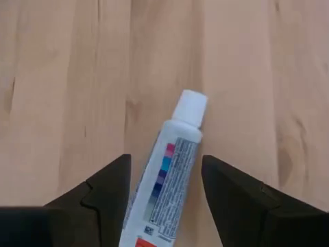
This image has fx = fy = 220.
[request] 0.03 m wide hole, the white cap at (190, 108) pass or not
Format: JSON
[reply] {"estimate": true}
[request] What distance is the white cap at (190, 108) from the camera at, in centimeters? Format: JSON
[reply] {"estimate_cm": 12.2}
